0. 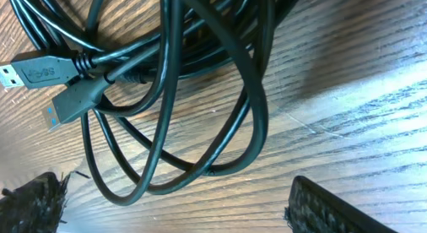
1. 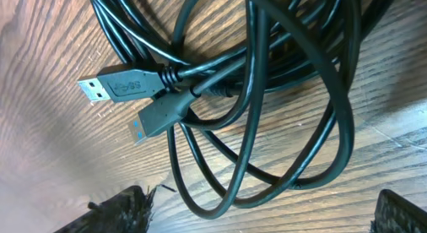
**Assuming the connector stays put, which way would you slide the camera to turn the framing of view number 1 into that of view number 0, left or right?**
Right

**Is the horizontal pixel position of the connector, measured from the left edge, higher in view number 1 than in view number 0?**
Yes

